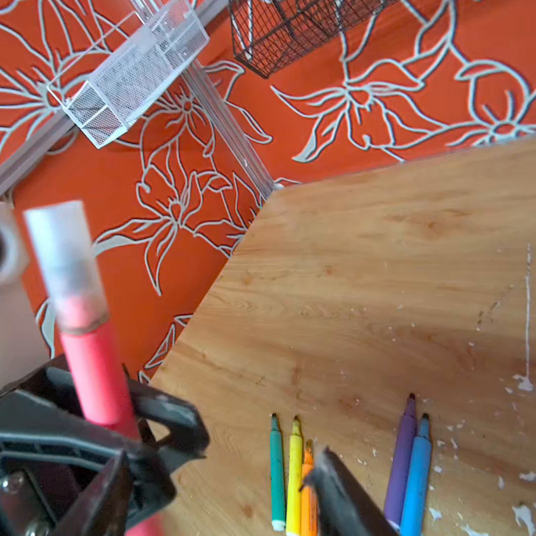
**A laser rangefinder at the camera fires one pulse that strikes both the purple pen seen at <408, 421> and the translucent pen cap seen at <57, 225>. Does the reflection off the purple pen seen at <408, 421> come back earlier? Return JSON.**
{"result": "no"}

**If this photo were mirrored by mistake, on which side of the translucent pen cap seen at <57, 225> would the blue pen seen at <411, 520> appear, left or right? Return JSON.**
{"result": "left"}

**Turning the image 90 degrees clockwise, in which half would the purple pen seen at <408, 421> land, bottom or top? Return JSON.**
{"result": "bottom"}

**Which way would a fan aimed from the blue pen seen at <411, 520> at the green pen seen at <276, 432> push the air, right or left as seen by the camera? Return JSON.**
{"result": "left"}

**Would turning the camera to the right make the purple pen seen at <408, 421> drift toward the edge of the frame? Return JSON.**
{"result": "no"}

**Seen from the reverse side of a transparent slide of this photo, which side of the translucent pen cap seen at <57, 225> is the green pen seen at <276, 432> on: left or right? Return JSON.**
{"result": "left"}

